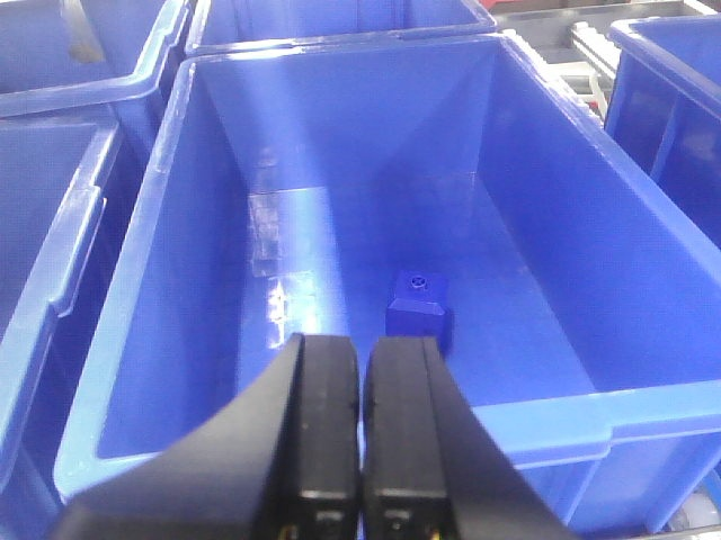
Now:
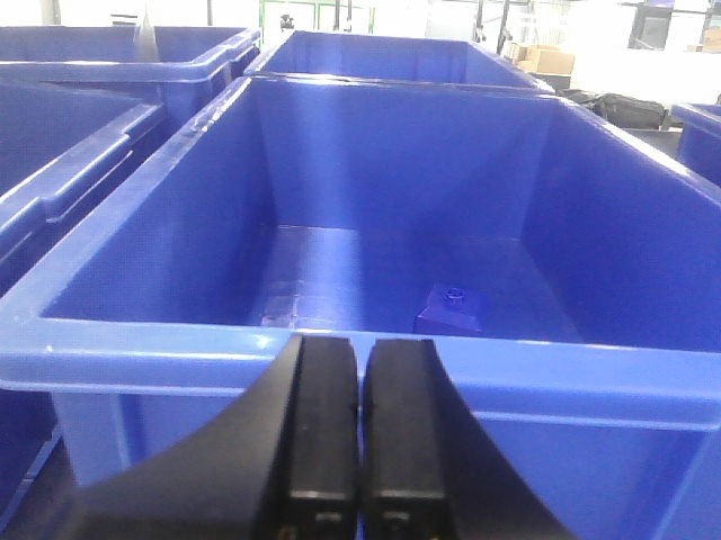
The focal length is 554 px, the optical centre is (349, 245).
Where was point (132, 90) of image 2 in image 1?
[83, 112]
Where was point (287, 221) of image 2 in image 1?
[257, 189]
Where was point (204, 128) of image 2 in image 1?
[168, 166]
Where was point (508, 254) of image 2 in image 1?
[467, 192]
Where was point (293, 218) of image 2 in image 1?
[262, 186]
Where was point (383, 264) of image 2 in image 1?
[354, 224]
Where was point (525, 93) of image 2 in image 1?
[469, 34]
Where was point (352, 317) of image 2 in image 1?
[332, 290]
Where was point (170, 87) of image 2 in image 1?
[121, 103]
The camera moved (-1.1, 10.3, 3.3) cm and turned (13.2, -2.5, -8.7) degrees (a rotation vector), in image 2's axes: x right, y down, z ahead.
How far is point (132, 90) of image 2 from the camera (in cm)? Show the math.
Match in image 1: (83, 112)
Lens distortion: small
Corrected for the turn = (83, 112) rotated by (-13.2, 2.5, 8.7) degrees = (133, 208)
Parallax in y = 208 − 90 = 118 px
Pixels from centre = 208 − 245 = -37 px
Depth = (focal length × move down − pixels from centre × move ahead) ÷ parallax = (554 × 10.3 − (-37) × 3.3) ÷ 118 = (5706.2 − (-122.1)) ÷ 118 = 5828.3 ÷ 118 = 49.4 cm
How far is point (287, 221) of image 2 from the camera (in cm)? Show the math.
Match in image 1: (257, 189)
Lens distortion: small
Corrected for the turn = (257, 189) rotated by (-13.2, 2.5, 8.7) degrees = (281, 305)
Parallax in y = 305 − 221 = 84 px
Pixels from centre = 305 − 245 = 60 px
Depth = (focal length × move down − pixels from centre × move ahead) ÷ parallax = (554 × 10.3 − 60 × 3.3) ÷ 84 = (5706.2 − 198) ÷ 84 = 5508.2 ÷ 84 = 65.6 cm
